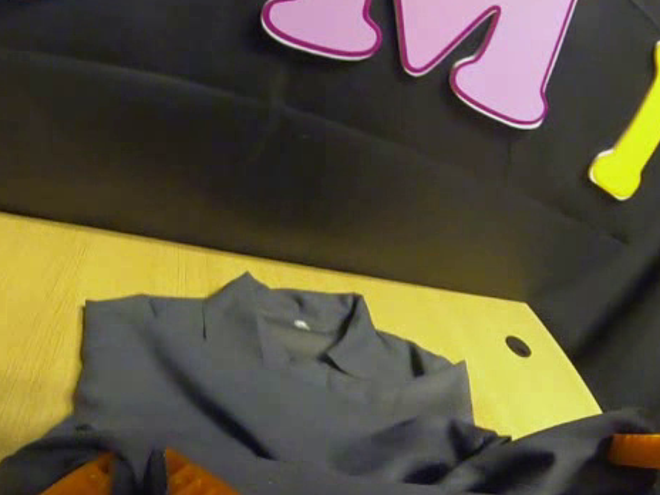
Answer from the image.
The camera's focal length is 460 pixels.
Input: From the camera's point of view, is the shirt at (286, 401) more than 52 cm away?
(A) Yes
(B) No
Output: (B) No
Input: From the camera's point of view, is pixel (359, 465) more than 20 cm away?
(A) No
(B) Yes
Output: (B) Yes
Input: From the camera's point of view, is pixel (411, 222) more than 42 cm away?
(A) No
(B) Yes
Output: (B) Yes
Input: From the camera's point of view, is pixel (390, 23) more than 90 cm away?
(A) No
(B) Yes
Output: (A) No
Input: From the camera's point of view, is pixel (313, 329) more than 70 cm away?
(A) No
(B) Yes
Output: (A) No
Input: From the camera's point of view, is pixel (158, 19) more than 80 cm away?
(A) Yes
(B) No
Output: (B) No
